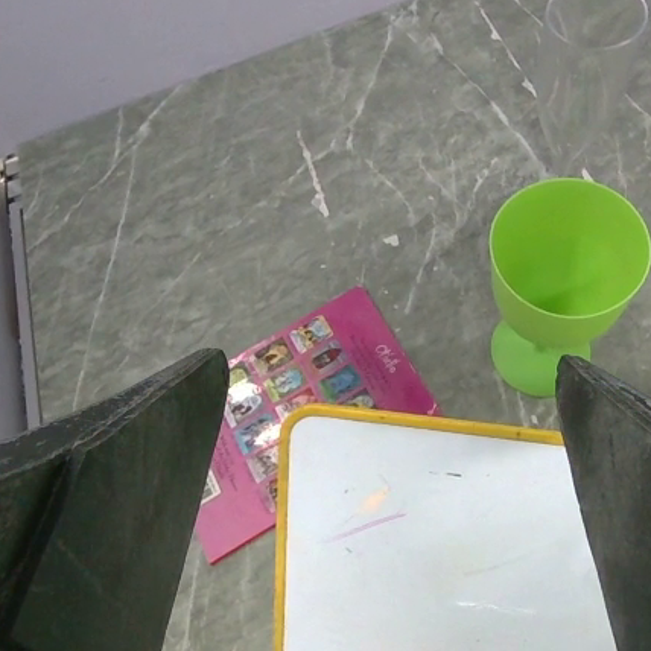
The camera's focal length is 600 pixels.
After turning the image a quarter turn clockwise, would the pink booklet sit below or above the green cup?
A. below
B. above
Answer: B.
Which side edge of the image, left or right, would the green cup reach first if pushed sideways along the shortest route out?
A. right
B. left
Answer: A.
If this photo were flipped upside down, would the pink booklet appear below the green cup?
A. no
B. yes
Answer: A.
